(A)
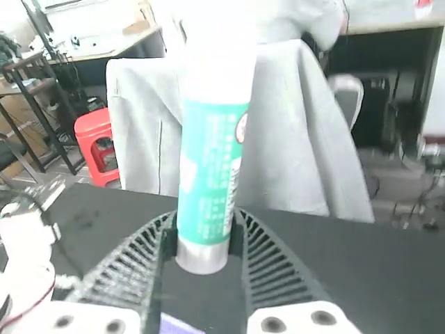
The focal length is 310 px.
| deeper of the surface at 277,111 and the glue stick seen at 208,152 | surface at 277,111 |
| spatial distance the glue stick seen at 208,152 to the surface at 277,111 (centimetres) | 51.7 |
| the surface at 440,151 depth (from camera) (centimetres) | 147.0 |
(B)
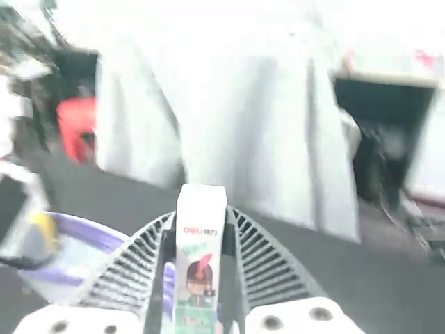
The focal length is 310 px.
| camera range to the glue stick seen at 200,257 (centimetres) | 12.2 |
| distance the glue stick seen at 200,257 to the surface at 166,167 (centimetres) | 56.2 |
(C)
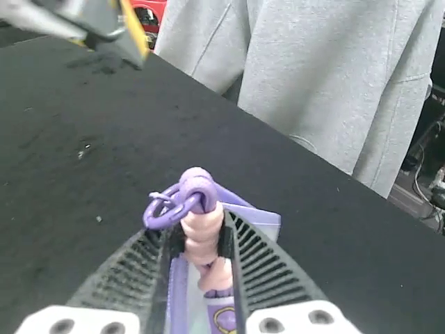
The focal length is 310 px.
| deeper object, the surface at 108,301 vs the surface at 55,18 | surface at 55,18 |
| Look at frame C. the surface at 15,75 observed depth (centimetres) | 44.0 |
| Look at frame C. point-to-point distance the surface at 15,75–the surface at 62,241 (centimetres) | 26.6 |
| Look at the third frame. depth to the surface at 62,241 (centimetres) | 31.6 |
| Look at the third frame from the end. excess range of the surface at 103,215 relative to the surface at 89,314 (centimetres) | 60.2 |
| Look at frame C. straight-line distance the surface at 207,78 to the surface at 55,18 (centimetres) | 36.1 |
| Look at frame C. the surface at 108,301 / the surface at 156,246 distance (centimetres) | 2.5 |
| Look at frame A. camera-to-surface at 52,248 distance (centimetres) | 64.3 |
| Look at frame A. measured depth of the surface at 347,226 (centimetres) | 48.5 |
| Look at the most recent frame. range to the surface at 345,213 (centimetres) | 37.8 |
